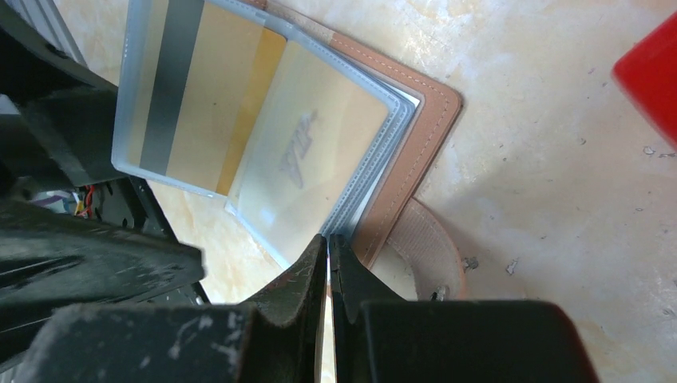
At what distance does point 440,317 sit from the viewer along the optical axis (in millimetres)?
33

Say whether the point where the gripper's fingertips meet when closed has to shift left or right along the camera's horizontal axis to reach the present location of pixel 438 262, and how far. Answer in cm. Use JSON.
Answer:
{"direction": "right", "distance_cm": 4.1}

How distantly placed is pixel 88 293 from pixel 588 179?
0.155 meters

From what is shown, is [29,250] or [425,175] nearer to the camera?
[29,250]

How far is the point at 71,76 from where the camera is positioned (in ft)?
0.484

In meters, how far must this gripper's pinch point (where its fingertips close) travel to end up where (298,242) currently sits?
0.017

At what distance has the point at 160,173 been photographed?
17.2 cm

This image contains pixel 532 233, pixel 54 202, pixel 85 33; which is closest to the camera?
pixel 532 233

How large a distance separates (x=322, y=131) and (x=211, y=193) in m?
0.076

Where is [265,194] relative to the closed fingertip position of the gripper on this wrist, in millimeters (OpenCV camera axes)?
(-31, -20, 15)

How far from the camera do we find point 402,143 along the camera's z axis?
12.8 centimetres

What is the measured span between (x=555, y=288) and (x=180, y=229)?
0.734 feet

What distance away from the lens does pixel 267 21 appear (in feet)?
0.479

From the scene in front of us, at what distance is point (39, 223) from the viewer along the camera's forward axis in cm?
9.1

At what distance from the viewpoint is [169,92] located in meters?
0.151

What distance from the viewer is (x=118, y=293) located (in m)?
0.111

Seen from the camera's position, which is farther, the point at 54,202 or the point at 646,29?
the point at 54,202

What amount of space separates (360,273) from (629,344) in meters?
0.080

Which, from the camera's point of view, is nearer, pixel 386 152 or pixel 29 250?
pixel 29 250

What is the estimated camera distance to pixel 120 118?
0.507 ft

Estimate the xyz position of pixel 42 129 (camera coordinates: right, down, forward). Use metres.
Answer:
(-0.136, -0.029, 0.156)

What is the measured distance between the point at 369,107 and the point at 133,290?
10.3cm

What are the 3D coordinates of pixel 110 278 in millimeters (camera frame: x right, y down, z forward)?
(-71, 27, 107)

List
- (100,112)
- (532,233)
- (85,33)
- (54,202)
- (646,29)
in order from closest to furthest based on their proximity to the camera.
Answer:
(646,29), (532,233), (100,112), (85,33), (54,202)

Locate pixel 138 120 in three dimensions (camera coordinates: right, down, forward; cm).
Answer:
(-9.1, -3.3, 15.6)

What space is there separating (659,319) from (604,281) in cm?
1.5

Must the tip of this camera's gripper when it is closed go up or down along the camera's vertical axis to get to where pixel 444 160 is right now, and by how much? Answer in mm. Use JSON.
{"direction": "up", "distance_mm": 32}
